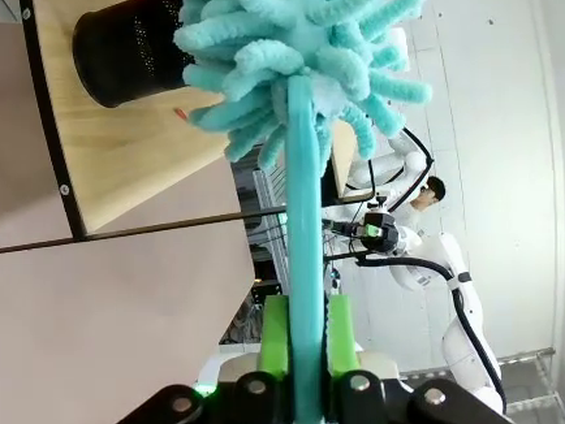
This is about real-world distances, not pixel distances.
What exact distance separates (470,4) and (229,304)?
126.90 inches

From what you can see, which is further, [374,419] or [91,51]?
[91,51]

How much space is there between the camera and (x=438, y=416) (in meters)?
0.088

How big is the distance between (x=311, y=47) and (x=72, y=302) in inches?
19.28

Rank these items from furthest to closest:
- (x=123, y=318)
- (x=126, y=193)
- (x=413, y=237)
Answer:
(x=413, y=237) > (x=123, y=318) > (x=126, y=193)

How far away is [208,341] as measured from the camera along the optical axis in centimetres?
86.6

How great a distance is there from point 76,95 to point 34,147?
0.205 metres

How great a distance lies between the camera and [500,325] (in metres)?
3.905

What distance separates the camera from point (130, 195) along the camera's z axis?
378 millimetres

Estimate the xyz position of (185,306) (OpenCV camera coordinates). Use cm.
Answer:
(-16.6, 16.4, 79.4)

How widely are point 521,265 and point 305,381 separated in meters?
4.133

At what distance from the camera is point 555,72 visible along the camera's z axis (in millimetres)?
3036

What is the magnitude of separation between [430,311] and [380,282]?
54.8 centimetres

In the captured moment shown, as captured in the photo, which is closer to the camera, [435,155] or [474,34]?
[474,34]

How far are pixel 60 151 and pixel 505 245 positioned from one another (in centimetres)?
395.3

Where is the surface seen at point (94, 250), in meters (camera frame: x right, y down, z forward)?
(-0.239, 0.050, 0.569)

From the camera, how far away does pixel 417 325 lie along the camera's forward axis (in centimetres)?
418.9

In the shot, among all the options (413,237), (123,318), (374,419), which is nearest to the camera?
(374,419)

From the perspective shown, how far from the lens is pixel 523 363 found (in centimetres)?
406.2

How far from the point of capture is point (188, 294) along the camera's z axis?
0.815 m

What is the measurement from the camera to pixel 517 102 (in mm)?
3325

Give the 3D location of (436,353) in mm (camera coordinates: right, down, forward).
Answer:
(1480, 1352, 4237)

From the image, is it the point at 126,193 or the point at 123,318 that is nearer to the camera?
the point at 126,193
